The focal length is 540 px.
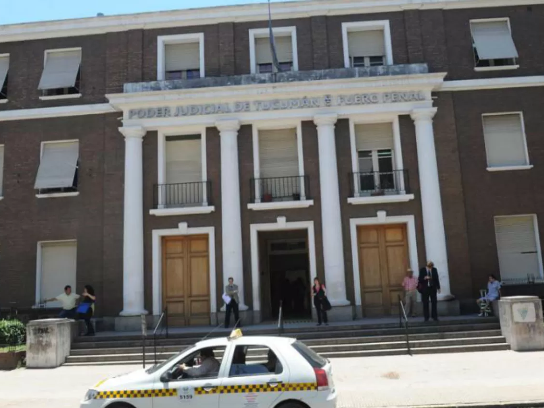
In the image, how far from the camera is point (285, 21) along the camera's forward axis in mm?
19697

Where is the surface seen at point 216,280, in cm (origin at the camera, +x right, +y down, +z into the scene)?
(-183, 255, 1809)

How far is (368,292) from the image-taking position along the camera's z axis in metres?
18.1

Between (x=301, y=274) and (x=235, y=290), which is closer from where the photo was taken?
(x=235, y=290)

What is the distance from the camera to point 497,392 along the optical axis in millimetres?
9552

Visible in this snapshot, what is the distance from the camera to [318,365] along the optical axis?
24.8 feet

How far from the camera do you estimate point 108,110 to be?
19.4m

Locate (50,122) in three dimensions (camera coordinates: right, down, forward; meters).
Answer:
(-7.98, -2.94, 19.75)

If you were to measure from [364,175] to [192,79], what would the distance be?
271 inches

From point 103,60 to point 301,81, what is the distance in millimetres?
7426

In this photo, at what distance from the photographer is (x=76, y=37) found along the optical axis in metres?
20.4

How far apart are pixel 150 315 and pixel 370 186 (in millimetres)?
8596

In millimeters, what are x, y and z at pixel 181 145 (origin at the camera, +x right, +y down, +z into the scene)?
(-3221, -2084, 19453)

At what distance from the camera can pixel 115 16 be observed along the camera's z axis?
19.9 metres

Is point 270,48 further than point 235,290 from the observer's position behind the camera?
Yes

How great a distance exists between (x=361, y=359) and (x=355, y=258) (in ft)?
16.3

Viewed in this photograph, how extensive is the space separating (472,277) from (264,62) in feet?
34.1

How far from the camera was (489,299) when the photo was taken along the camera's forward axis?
53.6 ft

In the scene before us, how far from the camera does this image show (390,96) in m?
18.4

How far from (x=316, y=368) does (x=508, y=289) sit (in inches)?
491
